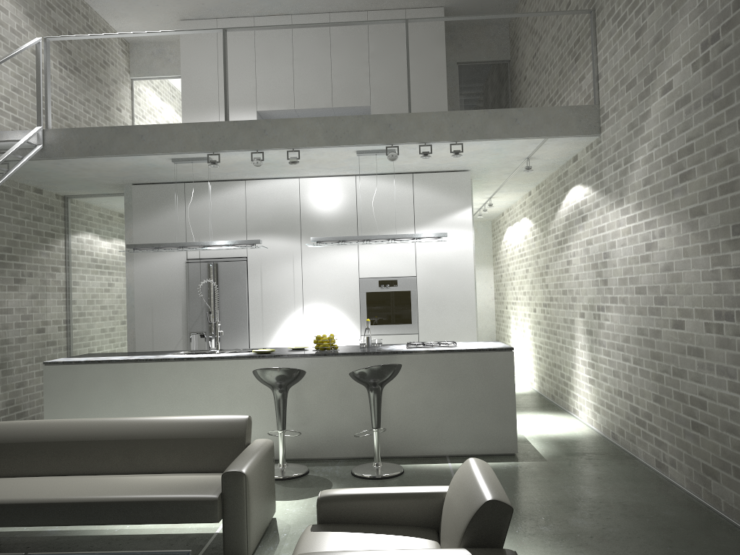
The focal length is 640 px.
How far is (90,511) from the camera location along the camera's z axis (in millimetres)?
3552

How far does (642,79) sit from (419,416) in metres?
3.45

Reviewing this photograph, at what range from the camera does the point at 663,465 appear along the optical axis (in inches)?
199

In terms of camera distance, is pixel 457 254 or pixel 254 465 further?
pixel 457 254

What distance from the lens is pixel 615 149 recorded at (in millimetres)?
5888

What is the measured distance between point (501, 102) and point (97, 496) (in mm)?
9165

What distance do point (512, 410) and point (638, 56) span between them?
3.21 metres

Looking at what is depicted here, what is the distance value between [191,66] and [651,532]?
917 cm

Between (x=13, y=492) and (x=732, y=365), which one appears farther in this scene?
(x=732, y=365)

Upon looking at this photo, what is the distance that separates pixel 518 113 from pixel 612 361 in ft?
8.49

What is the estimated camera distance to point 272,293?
7.88 metres

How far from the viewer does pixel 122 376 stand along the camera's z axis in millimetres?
5998

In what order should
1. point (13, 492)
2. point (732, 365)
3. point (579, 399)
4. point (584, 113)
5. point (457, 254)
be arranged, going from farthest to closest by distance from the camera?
1. point (457, 254)
2. point (579, 399)
3. point (584, 113)
4. point (732, 365)
5. point (13, 492)

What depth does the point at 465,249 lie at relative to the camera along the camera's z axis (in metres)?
7.80

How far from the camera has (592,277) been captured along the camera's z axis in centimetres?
671

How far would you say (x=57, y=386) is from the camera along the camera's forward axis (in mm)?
6018

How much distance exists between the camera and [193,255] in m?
7.93

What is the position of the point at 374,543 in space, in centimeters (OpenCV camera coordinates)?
(2, 116, 279)

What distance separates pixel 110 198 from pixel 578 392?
21.3 ft

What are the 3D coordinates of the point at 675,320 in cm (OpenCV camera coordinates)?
(226, 32, 475)

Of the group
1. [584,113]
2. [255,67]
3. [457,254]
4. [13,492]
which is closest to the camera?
[13,492]

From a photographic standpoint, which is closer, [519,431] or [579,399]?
[519,431]

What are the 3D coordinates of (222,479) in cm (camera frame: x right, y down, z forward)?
(-83, 113, 360)
